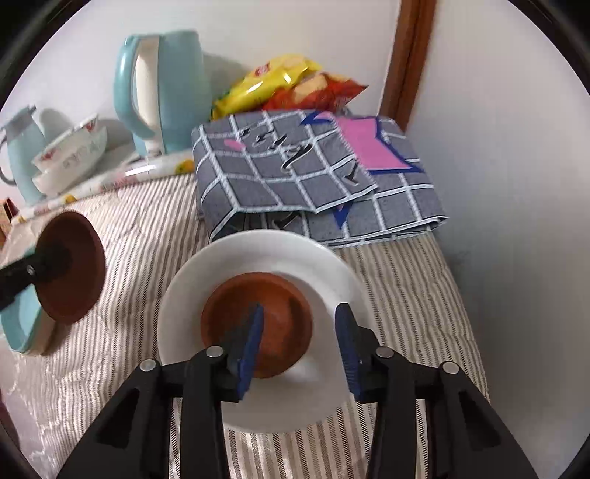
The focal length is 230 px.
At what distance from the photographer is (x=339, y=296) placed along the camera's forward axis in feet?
0.456

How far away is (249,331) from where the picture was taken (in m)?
0.091

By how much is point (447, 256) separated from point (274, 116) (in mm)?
365

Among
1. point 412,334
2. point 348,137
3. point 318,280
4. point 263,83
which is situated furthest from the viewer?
point 263,83

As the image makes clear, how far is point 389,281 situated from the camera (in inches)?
7.95

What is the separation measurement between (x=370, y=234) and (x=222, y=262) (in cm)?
14.5

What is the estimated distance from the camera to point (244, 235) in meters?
0.146

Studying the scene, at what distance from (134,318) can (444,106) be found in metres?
0.528

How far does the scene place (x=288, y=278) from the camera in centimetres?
15.6

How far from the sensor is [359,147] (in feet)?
0.761

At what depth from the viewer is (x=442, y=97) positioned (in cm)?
27.4

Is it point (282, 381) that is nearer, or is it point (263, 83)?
point (282, 381)

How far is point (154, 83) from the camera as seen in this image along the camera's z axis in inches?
7.45

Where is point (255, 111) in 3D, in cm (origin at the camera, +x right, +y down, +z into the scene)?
(-7.0, -22.1, 30.4)

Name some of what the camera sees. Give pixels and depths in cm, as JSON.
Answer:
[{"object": "white plate", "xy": [258, 254], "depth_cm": 15.2}, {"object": "small brown saucer", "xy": [284, 325], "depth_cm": 14.3}]

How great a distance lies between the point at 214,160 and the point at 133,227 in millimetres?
137

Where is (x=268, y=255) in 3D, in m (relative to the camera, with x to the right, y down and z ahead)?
(-0.021, 0.003, 0.153)

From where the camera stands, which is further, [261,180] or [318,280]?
[261,180]
